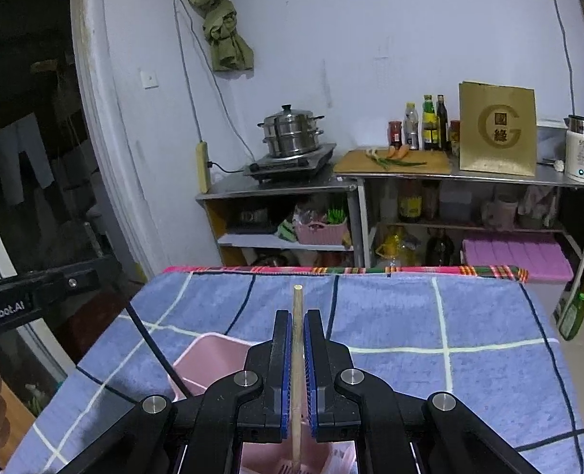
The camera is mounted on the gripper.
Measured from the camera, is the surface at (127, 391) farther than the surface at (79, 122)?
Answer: nope
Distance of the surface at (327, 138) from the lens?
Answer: 57.6 inches
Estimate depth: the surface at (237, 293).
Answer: 20.9 inches
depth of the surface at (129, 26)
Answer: 33.2 inches
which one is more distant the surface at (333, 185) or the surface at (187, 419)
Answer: the surface at (333, 185)
